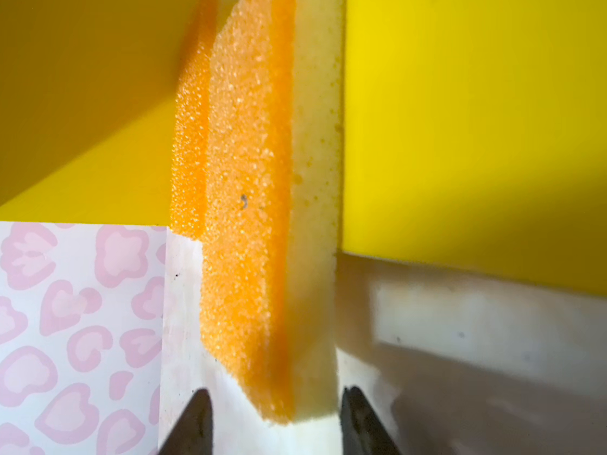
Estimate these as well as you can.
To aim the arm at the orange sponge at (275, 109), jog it 0.2 centimetres to the right and 6.4 centimetres up.
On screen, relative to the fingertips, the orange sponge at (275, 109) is higher.
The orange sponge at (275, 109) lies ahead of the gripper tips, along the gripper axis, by 3.4 centimetres.
